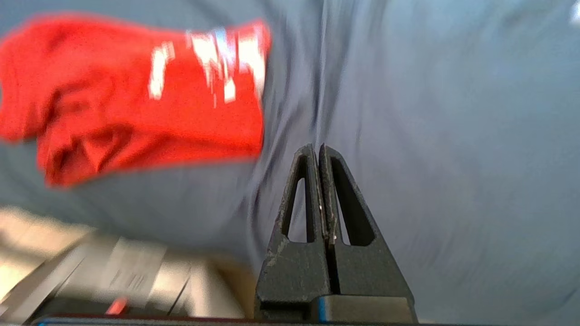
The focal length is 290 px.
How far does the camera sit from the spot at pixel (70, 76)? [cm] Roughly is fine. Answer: 29
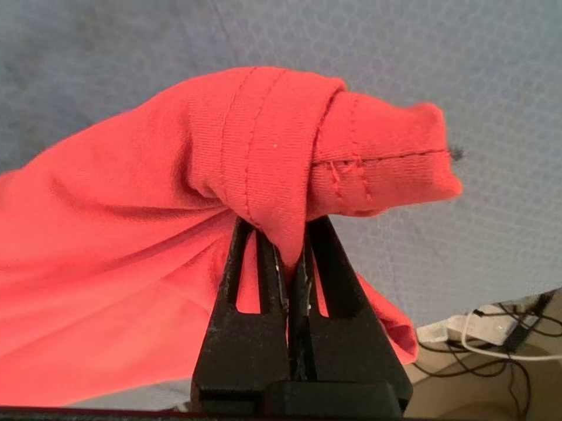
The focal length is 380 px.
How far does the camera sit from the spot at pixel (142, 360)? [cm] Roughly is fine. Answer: 20
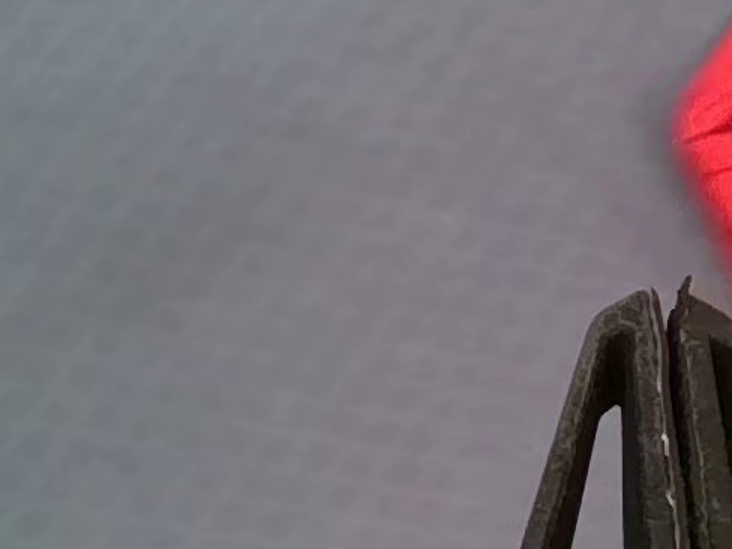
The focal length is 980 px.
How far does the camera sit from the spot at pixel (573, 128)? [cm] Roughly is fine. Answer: 22
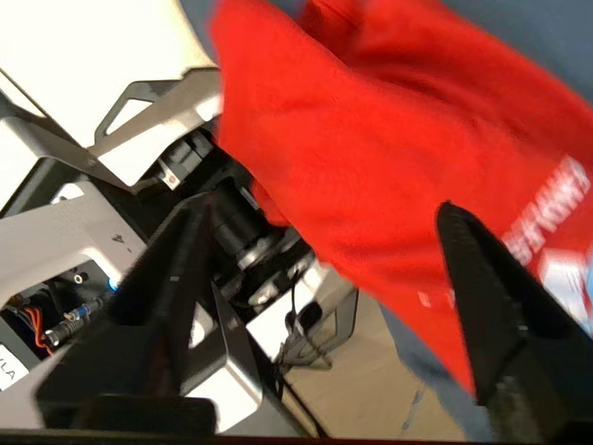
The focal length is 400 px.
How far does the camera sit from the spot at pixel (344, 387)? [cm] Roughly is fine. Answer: 105
